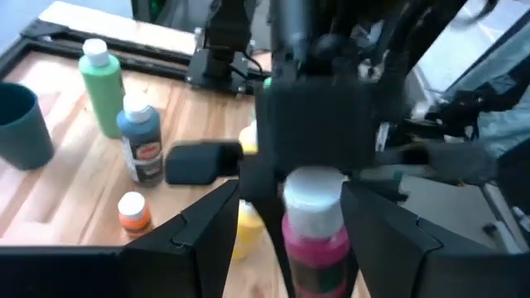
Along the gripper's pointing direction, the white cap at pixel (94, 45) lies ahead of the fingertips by 278 millimetres.
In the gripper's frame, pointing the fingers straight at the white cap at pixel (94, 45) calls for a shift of 238 millimetres to the left and 67 millimetres up.
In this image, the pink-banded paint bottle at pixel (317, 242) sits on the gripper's right.
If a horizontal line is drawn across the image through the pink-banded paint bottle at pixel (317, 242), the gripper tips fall above it.
